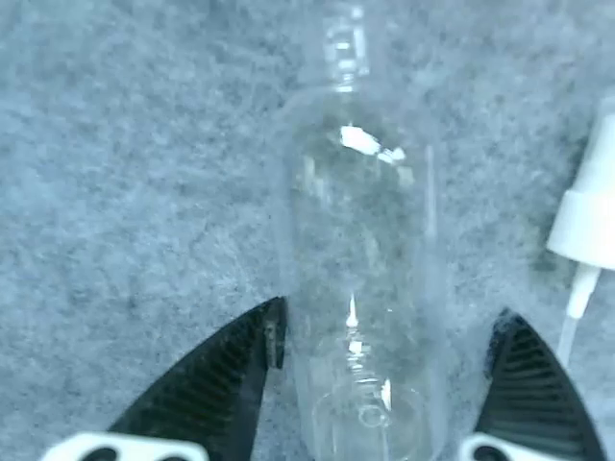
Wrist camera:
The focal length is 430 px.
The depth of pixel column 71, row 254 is 133 mm.
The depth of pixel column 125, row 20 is 113 mm.
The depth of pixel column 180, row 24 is 112 mm.
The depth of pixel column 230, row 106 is 118 mm.
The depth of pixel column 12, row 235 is 133 mm.
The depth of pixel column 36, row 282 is 137 mm.
